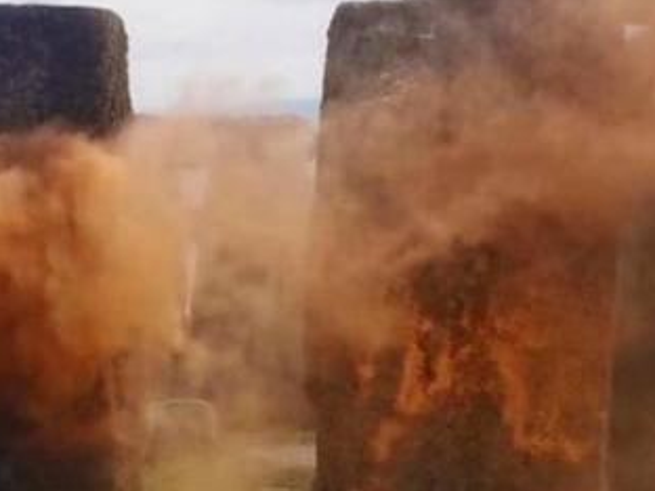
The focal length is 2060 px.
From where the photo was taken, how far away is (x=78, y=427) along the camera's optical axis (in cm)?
1291

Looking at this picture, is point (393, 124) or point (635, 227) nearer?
point (393, 124)

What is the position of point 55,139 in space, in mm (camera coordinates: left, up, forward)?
(1715, 669, 12978)

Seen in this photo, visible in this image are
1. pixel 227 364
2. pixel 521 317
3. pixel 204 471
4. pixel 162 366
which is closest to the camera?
pixel 521 317

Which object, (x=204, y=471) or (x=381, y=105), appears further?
(x=204, y=471)

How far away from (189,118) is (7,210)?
6.32ft

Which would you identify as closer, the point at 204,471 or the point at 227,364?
the point at 204,471

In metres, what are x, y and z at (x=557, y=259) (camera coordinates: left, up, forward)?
(-1.36, -0.08, 12.24)

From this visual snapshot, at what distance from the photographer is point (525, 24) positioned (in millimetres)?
12300

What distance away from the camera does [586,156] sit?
12.2 m

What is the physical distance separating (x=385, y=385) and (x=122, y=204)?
2.16 metres

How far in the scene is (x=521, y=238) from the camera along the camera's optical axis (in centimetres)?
1226

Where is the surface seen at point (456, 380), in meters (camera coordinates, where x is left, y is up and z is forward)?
(-0.76, -0.80, 12.20)

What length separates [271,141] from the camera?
1498 cm

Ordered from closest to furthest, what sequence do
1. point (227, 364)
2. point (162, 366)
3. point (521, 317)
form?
point (521, 317) < point (162, 366) < point (227, 364)

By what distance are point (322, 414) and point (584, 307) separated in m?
1.69

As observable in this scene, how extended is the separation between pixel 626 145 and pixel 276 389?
12.0 m

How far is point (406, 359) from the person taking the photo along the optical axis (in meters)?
12.3

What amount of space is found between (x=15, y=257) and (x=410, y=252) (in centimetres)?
257

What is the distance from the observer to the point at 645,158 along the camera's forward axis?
490 inches

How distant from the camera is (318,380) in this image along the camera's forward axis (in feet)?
40.8

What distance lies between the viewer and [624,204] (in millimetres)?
12450

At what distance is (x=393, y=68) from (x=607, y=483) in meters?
5.40
